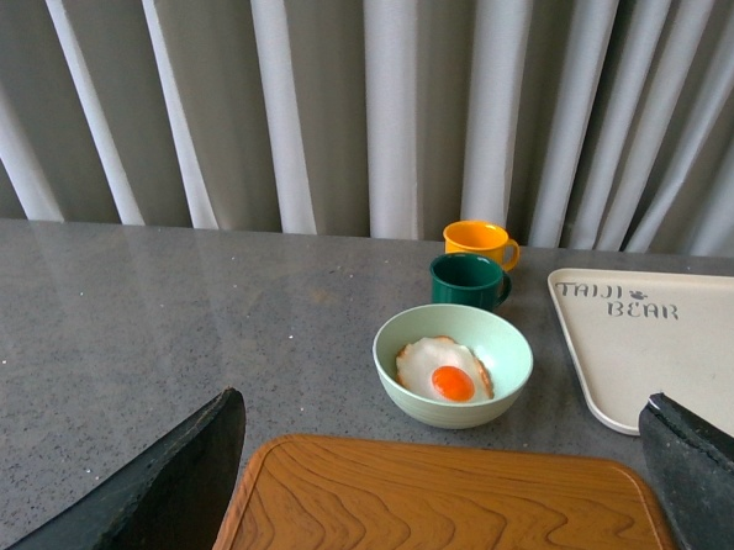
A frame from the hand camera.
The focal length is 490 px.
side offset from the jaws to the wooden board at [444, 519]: Right 1.0 inches
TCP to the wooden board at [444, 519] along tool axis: 5.0 inches
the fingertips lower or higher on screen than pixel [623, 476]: Higher
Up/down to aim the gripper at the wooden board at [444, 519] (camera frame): Down
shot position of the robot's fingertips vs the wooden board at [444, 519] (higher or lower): Higher
